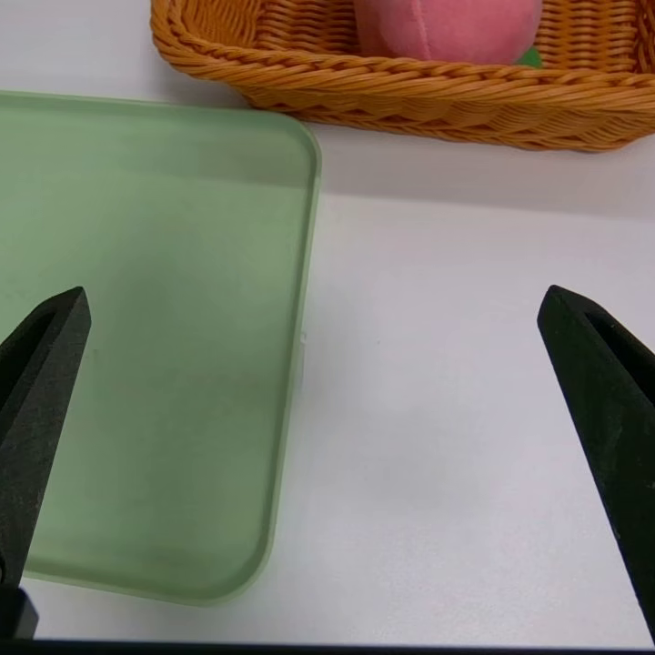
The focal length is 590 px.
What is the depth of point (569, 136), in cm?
32.1
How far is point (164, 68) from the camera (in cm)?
37.6
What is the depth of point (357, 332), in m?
0.32
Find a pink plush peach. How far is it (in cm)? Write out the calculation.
Pixel: (440, 30)
Opposite edges: (358, 32), (535, 32)
Size in pixels = 535 - 358 = 177 px
Physical size ≈ 8.2 cm
Distance = focal length × physical size / size in pixels = 590 × 8.2 / 177 = 27.3 cm
